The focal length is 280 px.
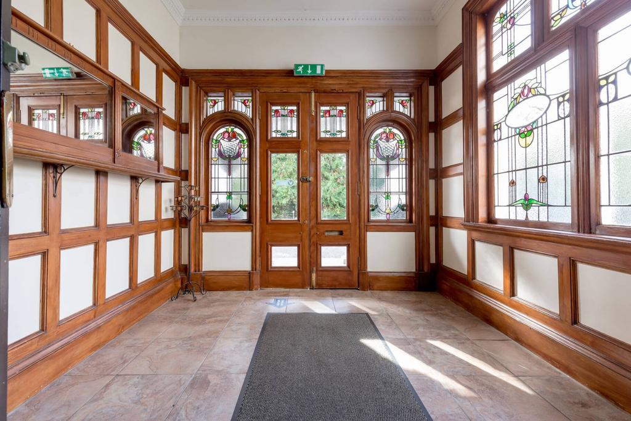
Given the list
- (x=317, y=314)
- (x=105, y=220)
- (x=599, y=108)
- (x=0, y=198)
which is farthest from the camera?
(x=317, y=314)

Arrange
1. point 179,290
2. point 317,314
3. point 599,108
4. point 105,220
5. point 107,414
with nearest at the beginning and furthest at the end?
point 107,414, point 599,108, point 105,220, point 317,314, point 179,290

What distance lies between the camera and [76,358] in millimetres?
2154

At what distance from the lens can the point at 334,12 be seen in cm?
396

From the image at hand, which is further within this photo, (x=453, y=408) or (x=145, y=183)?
(x=145, y=183)

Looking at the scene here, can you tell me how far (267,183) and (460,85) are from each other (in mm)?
2798

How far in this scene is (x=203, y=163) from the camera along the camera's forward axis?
13.1ft

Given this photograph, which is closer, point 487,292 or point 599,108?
point 599,108

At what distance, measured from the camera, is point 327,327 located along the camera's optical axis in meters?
2.79

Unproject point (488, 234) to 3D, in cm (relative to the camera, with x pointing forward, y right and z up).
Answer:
(290, 179, -25)

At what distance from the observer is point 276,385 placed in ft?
6.15

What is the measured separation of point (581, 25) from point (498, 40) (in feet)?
3.47

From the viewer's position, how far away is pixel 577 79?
6.72ft

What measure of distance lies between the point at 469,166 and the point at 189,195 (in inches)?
137

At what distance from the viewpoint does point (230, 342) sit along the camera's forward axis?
2.48 meters

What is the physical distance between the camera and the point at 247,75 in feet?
13.1

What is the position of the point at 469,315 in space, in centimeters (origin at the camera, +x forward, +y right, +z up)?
(308, 169, -115)

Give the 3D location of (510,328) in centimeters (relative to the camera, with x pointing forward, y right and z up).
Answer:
(255, 177, -107)

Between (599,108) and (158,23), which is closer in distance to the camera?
(599,108)

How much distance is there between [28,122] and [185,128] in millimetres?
2403

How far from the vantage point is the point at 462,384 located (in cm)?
188

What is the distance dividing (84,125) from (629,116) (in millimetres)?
3766

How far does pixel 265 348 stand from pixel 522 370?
196 cm
